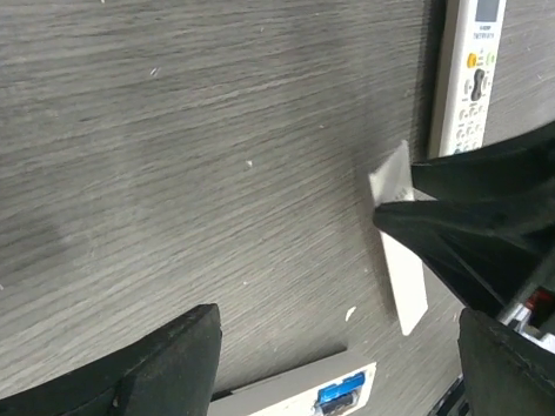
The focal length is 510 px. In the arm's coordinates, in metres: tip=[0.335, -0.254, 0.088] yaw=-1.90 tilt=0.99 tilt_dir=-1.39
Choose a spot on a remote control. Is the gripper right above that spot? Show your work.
Remote control: pixel (466, 128)
Where the gripper would land: (180, 250)
Offset right in the image ≈ 0.188 m
Offset up in the image ≈ 0.017 m
Image right, in the arm's axes = (cos(yaw), sin(yaw)) = (cos(-1.90), sin(-1.90)) = (-0.323, -0.946)
Image up, in the arm's axes = (-sin(yaw), cos(yaw)) = (0.946, -0.323)
Move = offset right · image right + offset up · image up = 0.188 · (-0.323, -0.946) + 0.017 · (0.946, -0.323) = (-0.045, -0.183) m
New position = tip + move = (0.335, -0.254) + (-0.045, -0.183) = (0.290, -0.437) m
Distance to move = √((-0.045)² + (-0.183)²) = 0.188 m
Lined up (within 0.02 m)? 0.188 ≥ 0.02, so no
